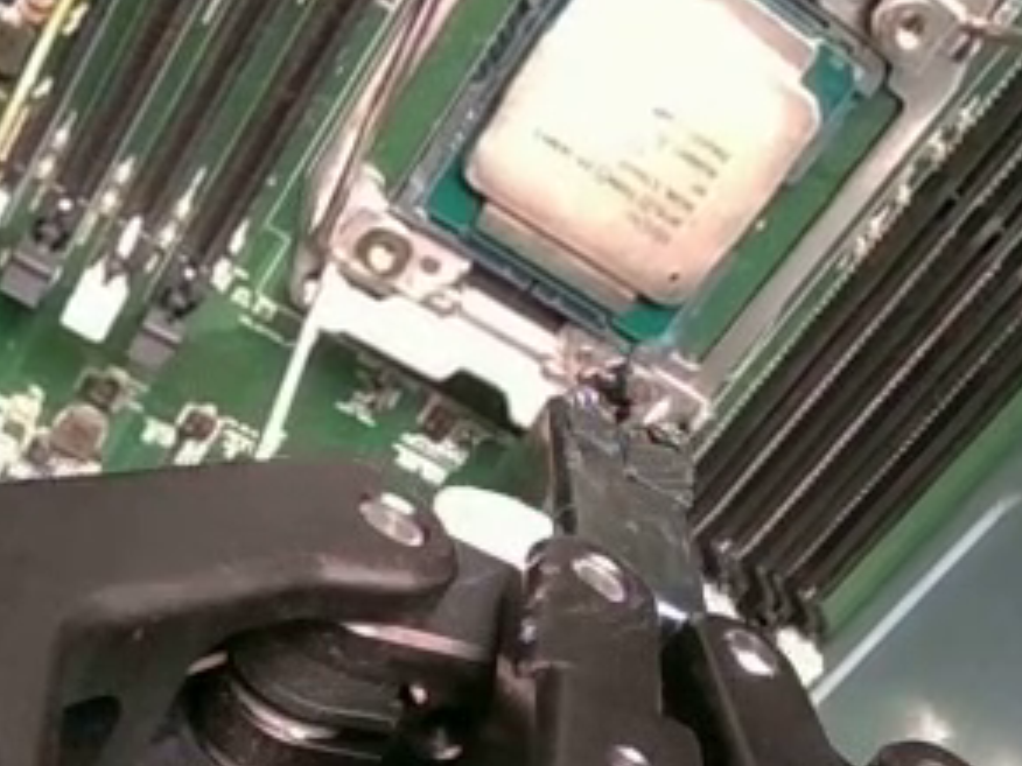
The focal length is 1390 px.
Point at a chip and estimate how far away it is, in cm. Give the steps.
Location: (652, 124)
Edges: (533, 52), (762, 213)
Apparent span = sqrt((762 - 533)^2 + (213 - 52)^2) = 280 px
Actual span ≈ 4.2 cm
Distance = focal length * actual span / apparent span = 1390 * 4.2 / 280 = 20.9 cm
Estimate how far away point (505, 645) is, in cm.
11.4
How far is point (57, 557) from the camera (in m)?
0.088
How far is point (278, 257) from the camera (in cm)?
21.9
